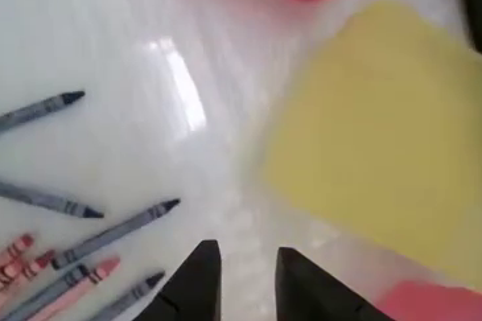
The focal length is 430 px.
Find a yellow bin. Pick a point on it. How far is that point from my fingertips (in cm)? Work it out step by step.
Where the fingertips would meet: pixel (247, 265), depth ≈ 10.9 cm
Yellow bin: pixel (429, 152), depth ≈ 30.9 cm
Ahead = object depth − fingertip depth = 30.9 − 10.9 = 20.0 cm
Right of the fingertips ≈ 15.2 cm
Down from the fingertips ≈ -4.8 cm
Straight-line distance = √(ahead² + right² + down²) = √(20.0² + 15.2² + (-4.8)²) = 25.6 cm
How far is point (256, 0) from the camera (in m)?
0.285
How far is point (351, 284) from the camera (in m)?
0.309
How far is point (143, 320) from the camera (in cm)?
6.8
